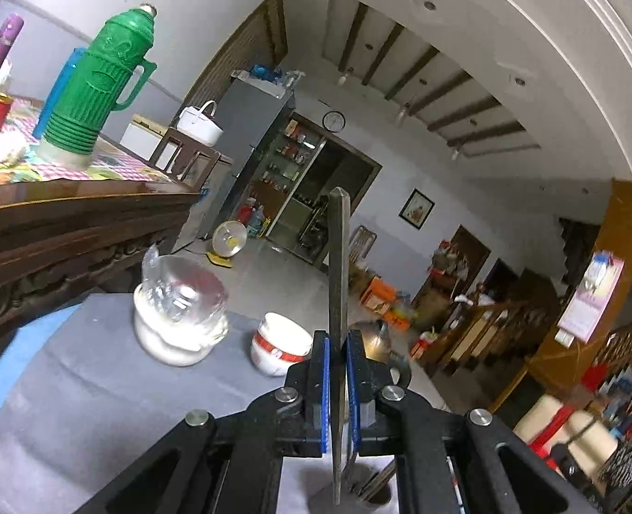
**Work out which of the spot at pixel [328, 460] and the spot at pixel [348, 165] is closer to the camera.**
The spot at pixel [328, 460]

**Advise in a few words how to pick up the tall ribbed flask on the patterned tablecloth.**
Grip its side handle, keeping it upright.

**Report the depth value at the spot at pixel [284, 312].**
About 2.47 metres

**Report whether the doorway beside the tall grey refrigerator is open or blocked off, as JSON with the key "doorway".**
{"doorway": "open"}

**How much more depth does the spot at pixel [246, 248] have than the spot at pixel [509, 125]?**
About 1.19 metres

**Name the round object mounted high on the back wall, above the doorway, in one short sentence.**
It is a wall clock.

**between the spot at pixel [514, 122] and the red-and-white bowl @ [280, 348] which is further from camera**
The spot at pixel [514, 122]

